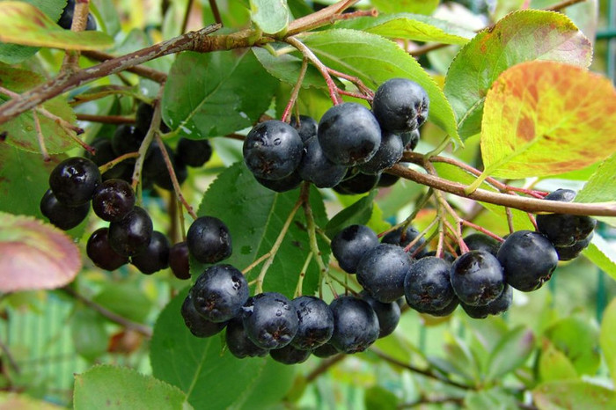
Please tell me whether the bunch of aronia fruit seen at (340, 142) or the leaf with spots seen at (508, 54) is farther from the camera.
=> leaf with spots
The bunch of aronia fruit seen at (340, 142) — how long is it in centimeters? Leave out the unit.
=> 3.5
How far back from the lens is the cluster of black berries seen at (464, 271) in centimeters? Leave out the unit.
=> 18.2
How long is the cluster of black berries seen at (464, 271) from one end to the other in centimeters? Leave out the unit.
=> 4.8
